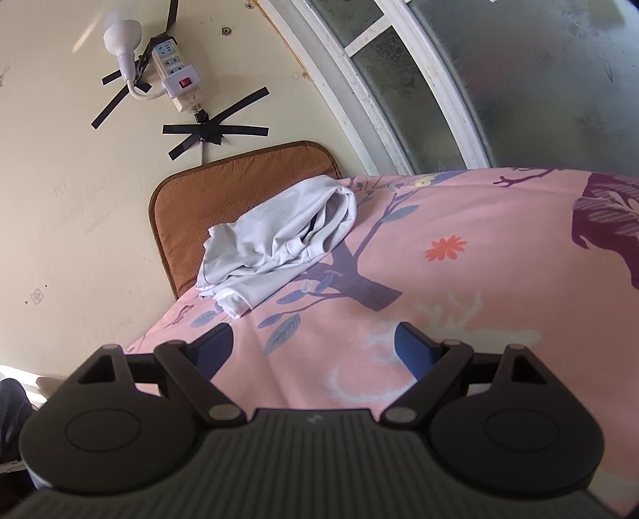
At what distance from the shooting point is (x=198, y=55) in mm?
460

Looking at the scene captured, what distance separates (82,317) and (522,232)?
70.7 cm

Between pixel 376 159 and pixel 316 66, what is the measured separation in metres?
0.230

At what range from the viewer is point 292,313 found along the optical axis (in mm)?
252

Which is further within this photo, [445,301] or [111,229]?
[111,229]

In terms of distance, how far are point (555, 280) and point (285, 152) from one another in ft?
1.688

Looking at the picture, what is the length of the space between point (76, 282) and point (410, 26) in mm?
721

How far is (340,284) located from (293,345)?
65 millimetres

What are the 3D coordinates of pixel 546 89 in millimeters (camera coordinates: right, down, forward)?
(255, -191, 219)

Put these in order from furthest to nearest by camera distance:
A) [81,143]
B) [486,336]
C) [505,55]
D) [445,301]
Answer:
[81,143] → [505,55] → [445,301] → [486,336]

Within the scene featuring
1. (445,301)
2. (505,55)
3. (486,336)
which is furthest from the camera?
(505,55)

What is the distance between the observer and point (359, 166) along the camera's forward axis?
61.2 centimetres

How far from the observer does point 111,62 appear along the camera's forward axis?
395 millimetres

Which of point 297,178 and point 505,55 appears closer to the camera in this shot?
point 505,55

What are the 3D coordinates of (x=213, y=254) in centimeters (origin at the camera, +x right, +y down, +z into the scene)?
(-14.4, -0.8, 38.6)

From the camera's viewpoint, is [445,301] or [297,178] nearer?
[445,301]

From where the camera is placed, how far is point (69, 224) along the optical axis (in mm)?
431

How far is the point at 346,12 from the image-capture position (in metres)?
0.397

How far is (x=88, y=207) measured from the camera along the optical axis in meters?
0.443

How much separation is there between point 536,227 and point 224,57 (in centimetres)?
60.5

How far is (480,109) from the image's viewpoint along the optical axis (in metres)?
0.316

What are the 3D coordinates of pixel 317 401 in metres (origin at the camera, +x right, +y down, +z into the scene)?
(-0.001, 0.079, 0.154)

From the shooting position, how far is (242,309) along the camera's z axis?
305 millimetres
